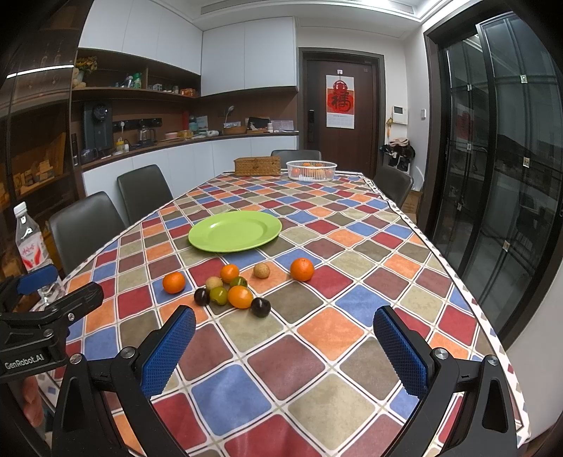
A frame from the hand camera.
how much deeper in the frame is the spot at (456, 272) than the spot at (124, 238) Answer: 30.2 inches
Tell me how far it is between the spot at (208, 131) and the spot at (203, 354). Answer: 94.7 inches
From where this photo was taken, how far away is the spot at (292, 393)? Answer: 7.3 inches
